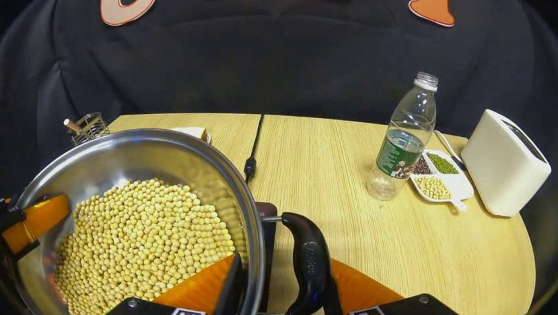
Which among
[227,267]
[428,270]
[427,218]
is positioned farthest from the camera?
[427,218]

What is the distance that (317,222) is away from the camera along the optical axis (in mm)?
305

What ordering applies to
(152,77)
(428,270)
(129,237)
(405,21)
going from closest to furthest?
(129,237) < (428,270) < (405,21) < (152,77)

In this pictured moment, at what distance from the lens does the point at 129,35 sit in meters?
0.415

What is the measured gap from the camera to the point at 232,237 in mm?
178

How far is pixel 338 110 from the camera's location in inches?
24.03

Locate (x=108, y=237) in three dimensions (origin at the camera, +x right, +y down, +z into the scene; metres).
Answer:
(-0.187, 0.097, 0.164)

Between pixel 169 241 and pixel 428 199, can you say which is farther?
pixel 428 199

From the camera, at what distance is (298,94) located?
57.6 cm

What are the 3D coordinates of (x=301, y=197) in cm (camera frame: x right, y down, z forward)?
(3.7, 7.5, 34.5)

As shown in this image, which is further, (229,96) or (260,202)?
(229,96)

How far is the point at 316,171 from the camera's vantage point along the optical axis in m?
0.397

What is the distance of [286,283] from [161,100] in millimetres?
631

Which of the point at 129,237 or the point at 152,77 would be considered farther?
the point at 152,77

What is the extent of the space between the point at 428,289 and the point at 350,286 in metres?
0.241

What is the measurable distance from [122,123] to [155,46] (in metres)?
0.293

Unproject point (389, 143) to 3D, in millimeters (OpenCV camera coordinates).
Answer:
(165, -25, 292)

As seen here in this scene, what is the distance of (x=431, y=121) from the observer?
0.756 feet

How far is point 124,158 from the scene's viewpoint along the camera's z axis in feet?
0.708

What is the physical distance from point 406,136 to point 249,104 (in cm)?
44.3

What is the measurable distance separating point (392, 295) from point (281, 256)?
8.03 inches

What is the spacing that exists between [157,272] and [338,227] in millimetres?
251

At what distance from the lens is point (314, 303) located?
0.091 metres
